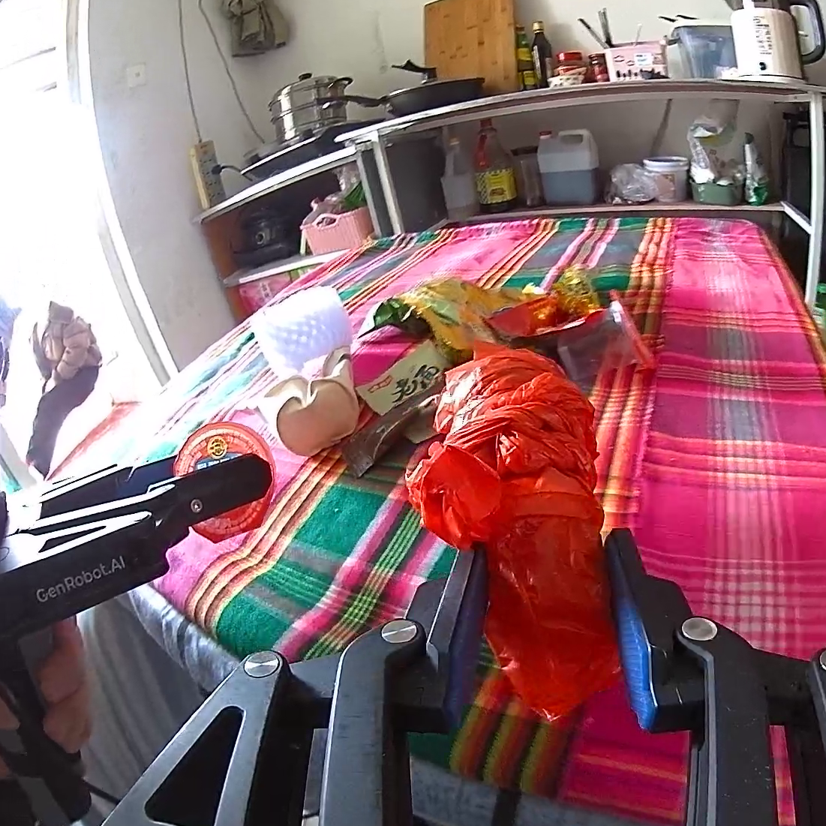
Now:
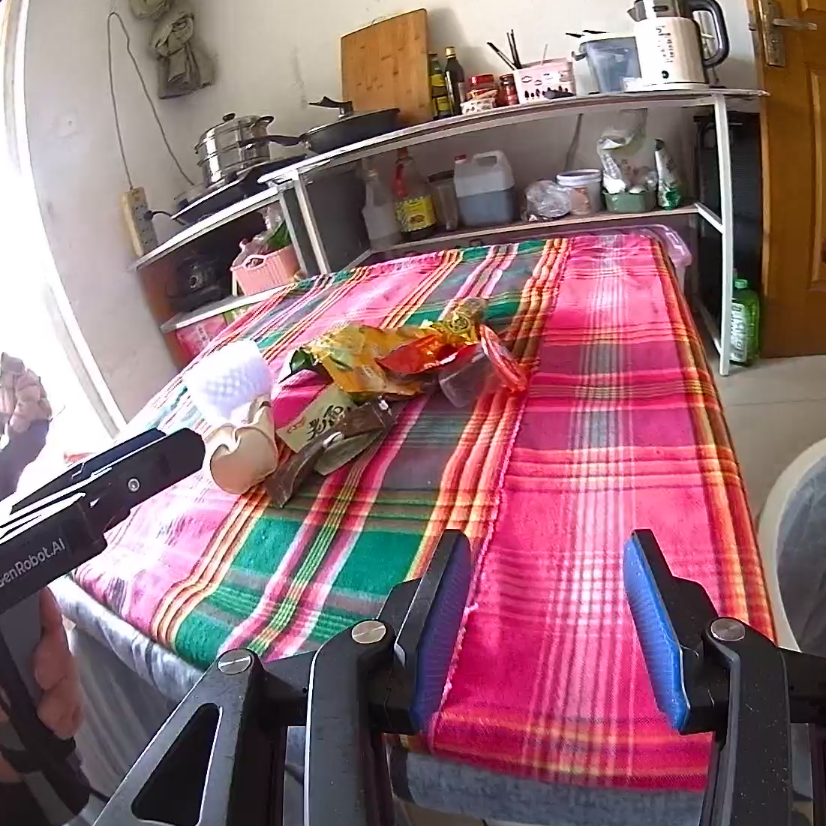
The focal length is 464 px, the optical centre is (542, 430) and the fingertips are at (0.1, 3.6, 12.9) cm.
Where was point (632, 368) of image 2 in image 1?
[765, 358]
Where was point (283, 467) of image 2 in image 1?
[364, 430]
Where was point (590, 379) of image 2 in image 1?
[723, 364]
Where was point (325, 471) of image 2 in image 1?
[417, 439]
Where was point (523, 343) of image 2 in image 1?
[641, 318]
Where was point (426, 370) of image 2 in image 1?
[540, 335]
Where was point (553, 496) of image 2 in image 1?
[699, 491]
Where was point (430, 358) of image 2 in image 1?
[543, 323]
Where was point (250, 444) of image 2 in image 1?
[328, 399]
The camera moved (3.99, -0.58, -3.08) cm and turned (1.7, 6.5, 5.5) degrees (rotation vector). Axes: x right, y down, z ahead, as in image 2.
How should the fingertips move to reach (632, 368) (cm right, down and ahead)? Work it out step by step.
Same point in image 1: (765, 358)
Lens distortion: too large to triangulate
Depth ~ 29.1 cm
Right of the camera = (x - centre x) * depth / focal length = (632 - 542) * 29.1 / 464 = 5.6 cm
Down from the camera = (y - centre y) * depth / focal length = (368 - 430) * 29.1 / 464 = -3.9 cm
From the fingertips = (right, down, depth) - fingertips = (5.6, -3.9, 29.1) - (0.1, 3.6, 12.9) = (5.5, -7.5, 16.2) cm
If I closed now, would that point be between the fingertips? no
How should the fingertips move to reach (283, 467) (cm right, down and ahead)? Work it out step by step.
Same point in image 1: (364, 430)
Lens distortion: too large to triangulate
Depth ~ 24.6 cm
Right of the camera ~ -15.5 cm
Down from the camera ~ 2.3 cm
From the fingertips = (right, down, depth) - fingertips = (-15.5, 2.3, 24.6) - (0.1, 3.6, 12.9) = (-15.6, -1.3, 11.7) cm
If I closed now, would that point be between the fingertips? no
